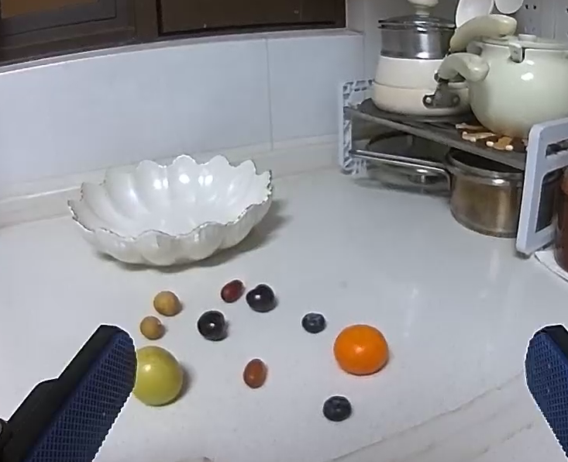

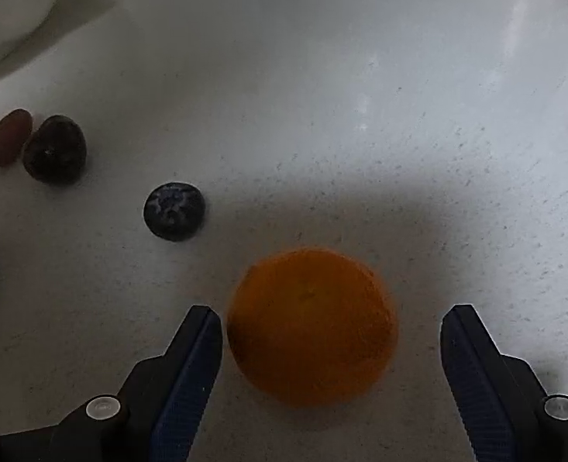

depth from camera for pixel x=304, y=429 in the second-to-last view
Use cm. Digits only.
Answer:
34.3
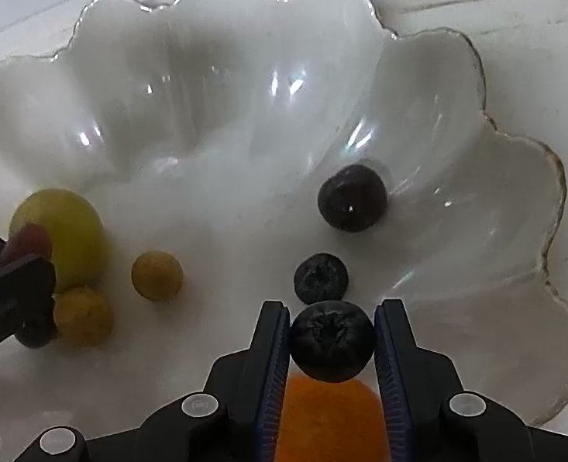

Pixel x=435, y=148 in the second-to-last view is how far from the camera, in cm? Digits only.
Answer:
18.6
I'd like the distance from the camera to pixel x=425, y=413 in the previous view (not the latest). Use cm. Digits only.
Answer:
12.8
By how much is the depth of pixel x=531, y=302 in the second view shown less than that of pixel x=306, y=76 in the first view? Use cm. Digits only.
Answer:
66.4
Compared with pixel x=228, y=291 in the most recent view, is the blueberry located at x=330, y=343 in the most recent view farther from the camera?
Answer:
Nope.
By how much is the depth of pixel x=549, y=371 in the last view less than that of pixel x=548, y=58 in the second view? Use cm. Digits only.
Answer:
10.0
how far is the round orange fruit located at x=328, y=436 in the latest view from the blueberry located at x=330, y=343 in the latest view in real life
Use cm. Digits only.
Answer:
5.0
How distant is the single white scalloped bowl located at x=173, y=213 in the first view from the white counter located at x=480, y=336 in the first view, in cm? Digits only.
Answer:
47.2
